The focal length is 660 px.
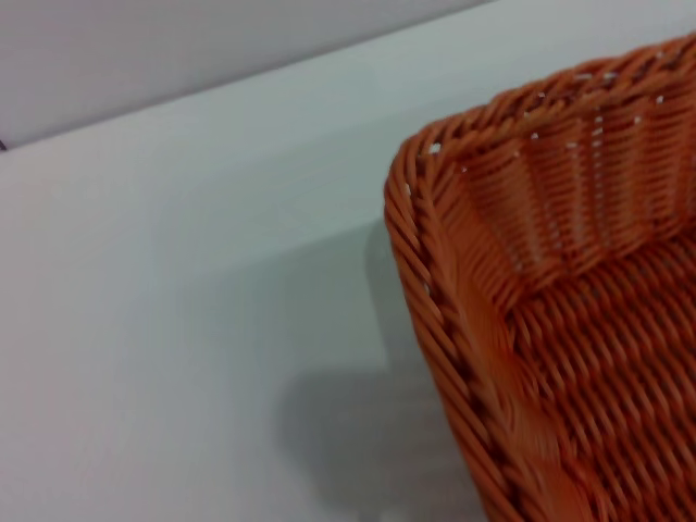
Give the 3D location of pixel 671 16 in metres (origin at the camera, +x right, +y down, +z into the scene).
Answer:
(0.198, -0.149, 0.401)

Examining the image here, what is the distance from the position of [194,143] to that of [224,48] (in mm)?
61

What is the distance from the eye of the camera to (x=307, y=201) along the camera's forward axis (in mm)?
391

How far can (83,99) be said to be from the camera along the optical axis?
40.7cm

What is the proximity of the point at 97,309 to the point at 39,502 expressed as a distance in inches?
4.10

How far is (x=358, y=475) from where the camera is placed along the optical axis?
320 millimetres

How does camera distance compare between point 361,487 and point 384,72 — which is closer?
point 361,487

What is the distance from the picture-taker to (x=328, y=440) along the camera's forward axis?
0.330 meters

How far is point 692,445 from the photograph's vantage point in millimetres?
303

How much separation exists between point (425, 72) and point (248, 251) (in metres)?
0.158

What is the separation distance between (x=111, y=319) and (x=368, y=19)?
0.237 m

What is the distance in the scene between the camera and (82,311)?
37.8cm

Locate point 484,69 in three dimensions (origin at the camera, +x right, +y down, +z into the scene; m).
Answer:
(0.088, -0.119, 0.408)

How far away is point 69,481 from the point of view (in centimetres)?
33.6

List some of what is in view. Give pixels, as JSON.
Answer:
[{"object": "orange basket", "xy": [564, 283]}]

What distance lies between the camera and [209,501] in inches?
12.71
